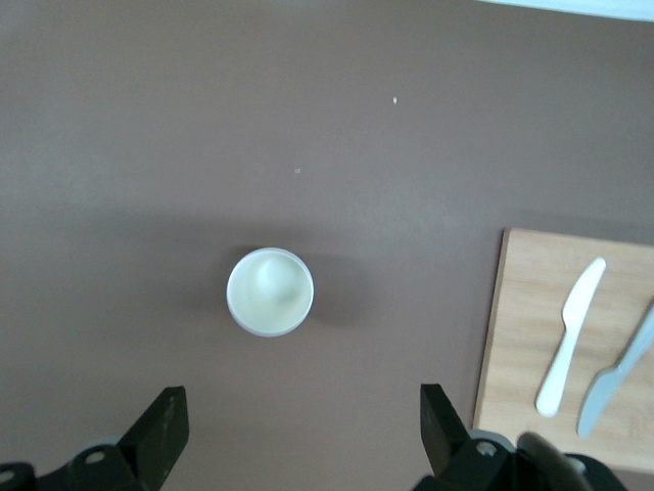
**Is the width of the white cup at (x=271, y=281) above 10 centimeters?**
no

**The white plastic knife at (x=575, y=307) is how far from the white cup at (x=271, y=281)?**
31.4 centimeters

